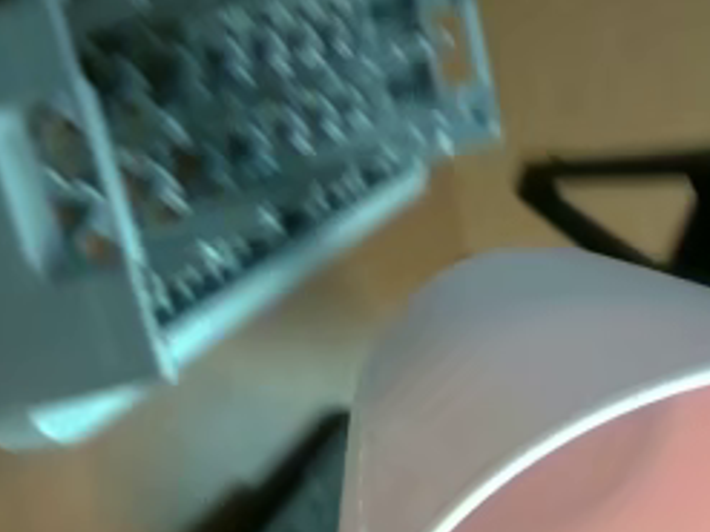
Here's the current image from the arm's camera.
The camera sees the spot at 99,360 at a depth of 341 mm.
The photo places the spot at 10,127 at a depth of 332 mm.
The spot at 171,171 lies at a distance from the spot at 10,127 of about 161 mm.
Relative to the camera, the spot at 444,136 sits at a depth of 764 mm.
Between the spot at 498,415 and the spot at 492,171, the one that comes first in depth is the spot at 498,415.
